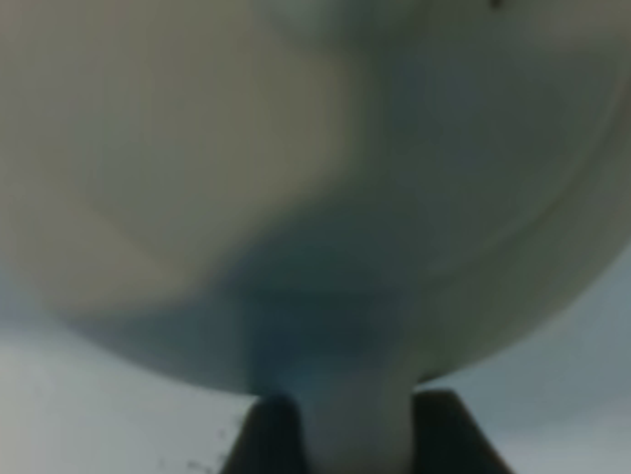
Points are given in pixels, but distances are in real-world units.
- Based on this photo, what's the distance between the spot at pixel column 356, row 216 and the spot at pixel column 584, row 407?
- 52 mm
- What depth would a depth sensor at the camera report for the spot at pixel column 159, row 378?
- 167 mm
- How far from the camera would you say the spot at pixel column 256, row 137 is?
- 149 mm
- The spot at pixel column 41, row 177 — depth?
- 151 mm
